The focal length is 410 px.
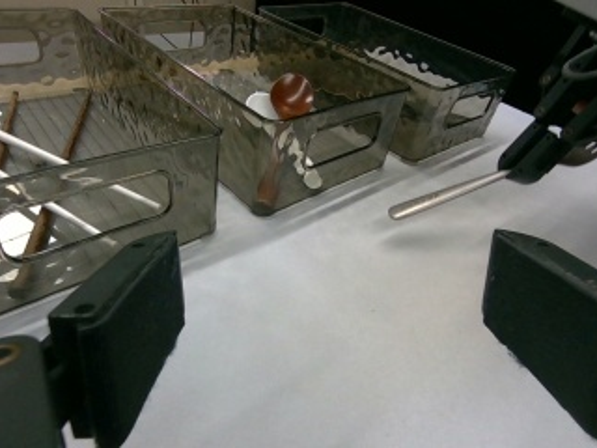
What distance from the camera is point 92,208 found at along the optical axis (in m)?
0.273

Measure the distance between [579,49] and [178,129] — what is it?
0.891ft

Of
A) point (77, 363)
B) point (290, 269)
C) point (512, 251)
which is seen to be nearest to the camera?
point (77, 363)

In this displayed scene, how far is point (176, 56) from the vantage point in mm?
454

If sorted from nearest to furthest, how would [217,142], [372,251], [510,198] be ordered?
[217,142] → [372,251] → [510,198]

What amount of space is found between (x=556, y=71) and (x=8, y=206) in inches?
13.00

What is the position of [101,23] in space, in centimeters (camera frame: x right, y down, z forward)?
(-18.5, -18.9, 37.8)

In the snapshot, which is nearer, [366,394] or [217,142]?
[366,394]

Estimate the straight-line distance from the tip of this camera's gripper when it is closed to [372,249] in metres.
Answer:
0.180

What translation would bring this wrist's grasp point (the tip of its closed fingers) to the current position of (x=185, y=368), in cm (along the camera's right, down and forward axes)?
(-6.6, 6.4, 8.4)

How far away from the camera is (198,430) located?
0.575 ft

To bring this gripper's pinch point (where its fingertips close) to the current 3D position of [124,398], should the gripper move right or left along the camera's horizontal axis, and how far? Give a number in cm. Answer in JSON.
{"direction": "left", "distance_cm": 4.1}

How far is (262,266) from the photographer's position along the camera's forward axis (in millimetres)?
259

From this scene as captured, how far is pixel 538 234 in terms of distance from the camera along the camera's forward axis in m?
0.334

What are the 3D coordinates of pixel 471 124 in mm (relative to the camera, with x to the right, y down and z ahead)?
(183, -106, 426)

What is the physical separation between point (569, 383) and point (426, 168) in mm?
337

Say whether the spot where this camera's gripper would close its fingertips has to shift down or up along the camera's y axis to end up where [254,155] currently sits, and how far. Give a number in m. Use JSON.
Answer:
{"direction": "up", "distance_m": 0.051}

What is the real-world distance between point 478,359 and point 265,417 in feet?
0.409

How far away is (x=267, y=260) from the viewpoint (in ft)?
0.861

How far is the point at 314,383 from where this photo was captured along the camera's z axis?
0.660 feet

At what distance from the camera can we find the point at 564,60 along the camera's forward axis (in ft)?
0.873

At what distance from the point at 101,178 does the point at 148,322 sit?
13.9 cm

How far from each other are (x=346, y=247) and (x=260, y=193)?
0.234 feet

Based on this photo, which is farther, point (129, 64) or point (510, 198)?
point (510, 198)

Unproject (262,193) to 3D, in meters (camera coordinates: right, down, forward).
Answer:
(-0.025, -0.021, 0.283)

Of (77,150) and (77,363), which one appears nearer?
(77,363)

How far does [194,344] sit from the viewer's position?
0.207 m
